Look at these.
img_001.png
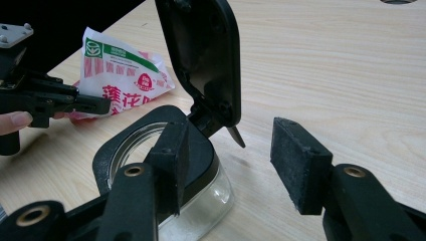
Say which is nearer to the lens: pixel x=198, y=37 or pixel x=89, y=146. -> Pixel x=198, y=37.
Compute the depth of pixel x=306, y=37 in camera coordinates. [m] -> Approx. 0.313 meters.
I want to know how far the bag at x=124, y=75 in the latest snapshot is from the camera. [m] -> Approx. 0.284 meters.
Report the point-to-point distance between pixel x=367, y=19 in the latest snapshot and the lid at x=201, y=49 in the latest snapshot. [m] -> Approx. 0.313 meters.
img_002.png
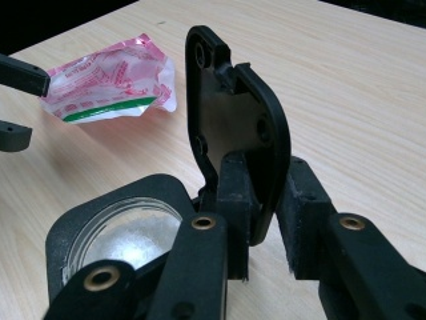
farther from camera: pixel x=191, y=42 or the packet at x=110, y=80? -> The packet at x=110, y=80.
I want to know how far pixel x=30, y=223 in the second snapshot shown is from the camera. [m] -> Approx. 0.258 meters.
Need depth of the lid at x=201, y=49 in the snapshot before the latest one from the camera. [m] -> Approx. 0.113 meters.
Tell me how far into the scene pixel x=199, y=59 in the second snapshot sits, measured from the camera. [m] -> Approx. 0.096 meters.
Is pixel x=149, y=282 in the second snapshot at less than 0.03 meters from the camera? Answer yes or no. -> No.
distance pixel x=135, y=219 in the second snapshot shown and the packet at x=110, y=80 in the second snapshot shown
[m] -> Approx. 0.215 meters.
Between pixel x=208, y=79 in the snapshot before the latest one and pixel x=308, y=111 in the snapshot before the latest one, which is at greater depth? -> Pixel x=308, y=111 in the snapshot before the latest one.
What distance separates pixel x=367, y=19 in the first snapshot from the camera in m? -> Approx. 0.305 meters.
